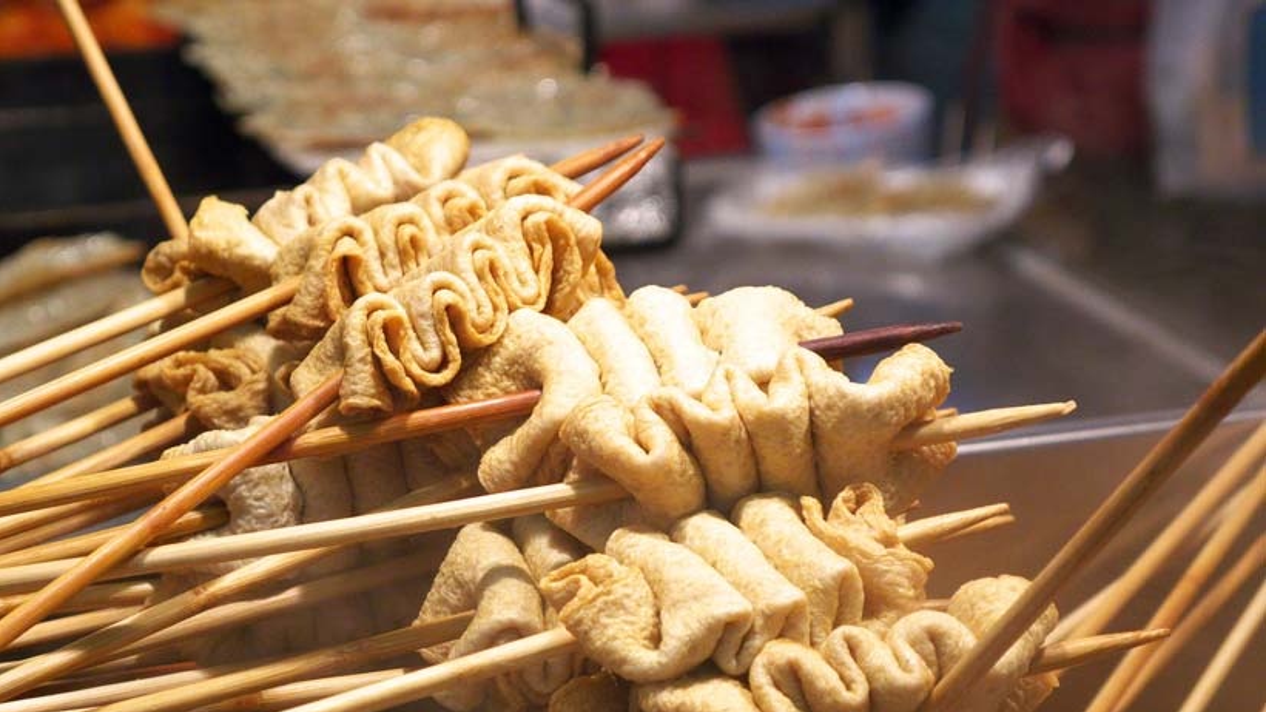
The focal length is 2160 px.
the plastic container at column 845, row 125 real-world length (cm): 12
depth at the plastic container at column 845, row 125 (cm): 144
